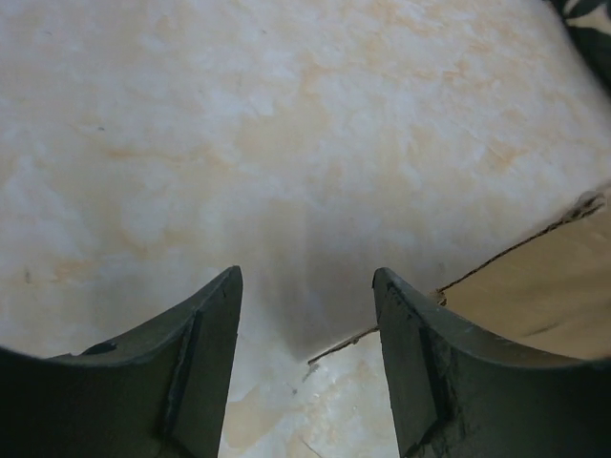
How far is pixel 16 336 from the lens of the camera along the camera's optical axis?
0.177 metres

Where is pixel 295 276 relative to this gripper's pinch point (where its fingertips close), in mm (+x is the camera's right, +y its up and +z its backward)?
(-10, -11, -90)

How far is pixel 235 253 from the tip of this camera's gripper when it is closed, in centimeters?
9.3

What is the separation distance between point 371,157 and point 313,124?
0.052 m

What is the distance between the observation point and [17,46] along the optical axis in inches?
8.43

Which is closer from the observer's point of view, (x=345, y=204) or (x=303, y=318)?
(x=303, y=318)

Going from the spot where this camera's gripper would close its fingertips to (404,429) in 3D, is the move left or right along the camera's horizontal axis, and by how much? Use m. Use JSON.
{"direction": "right", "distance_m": 0.026}

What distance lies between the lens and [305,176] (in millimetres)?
263

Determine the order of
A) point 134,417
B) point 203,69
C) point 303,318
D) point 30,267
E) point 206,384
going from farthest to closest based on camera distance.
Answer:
point 203,69 > point 303,318 > point 30,267 > point 206,384 > point 134,417

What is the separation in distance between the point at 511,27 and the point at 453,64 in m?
0.127

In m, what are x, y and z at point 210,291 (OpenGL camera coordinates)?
(-0.031, -0.019, -0.117)

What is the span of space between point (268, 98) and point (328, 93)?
0.170 feet

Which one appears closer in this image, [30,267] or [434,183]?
[30,267]

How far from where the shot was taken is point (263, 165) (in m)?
0.253

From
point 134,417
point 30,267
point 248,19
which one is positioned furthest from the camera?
point 248,19

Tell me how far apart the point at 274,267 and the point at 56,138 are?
145mm

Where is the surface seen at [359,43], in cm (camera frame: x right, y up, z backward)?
(4.2, 16.1, -32.1)

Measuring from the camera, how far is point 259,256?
0.768 ft

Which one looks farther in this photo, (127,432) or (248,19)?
(248,19)

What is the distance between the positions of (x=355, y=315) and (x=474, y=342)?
0.173 metres

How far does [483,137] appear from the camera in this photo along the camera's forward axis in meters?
0.349

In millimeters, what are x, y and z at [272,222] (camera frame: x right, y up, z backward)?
(-25, 4, -244)

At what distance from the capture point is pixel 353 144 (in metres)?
0.287

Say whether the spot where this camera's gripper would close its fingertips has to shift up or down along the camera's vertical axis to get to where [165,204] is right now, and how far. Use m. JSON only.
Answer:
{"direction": "up", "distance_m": 0.034}

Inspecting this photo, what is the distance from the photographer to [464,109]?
350 mm

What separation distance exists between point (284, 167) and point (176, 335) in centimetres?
18.8

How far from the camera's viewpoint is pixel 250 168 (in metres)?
0.249
